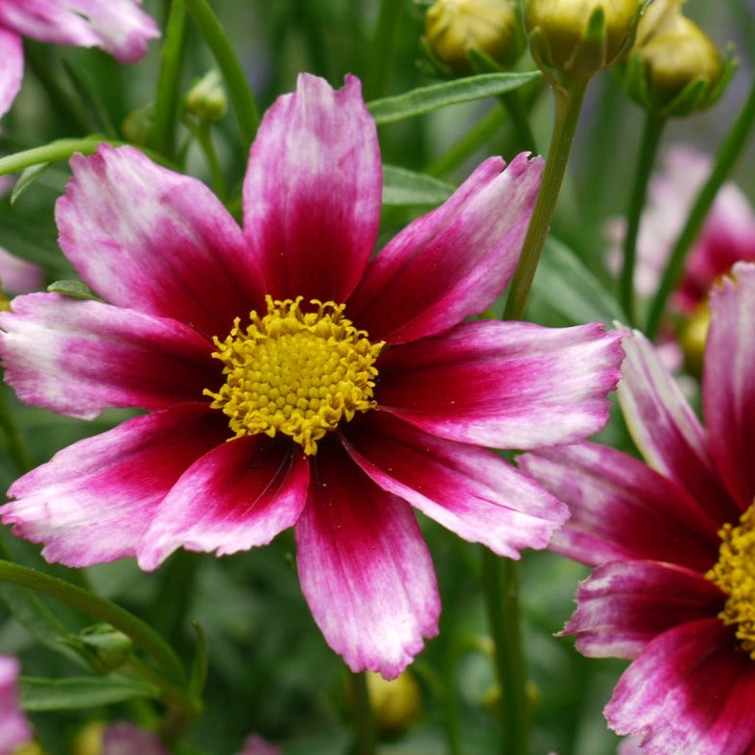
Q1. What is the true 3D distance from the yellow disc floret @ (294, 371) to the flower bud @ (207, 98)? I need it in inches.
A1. 0.9 inches

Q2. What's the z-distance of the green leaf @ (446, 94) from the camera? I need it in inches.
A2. 6.1 inches

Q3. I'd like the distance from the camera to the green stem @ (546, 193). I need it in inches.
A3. 5.6 inches

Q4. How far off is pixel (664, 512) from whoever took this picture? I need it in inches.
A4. 6.3 inches

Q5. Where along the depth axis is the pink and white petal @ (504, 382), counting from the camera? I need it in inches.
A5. 5.8 inches

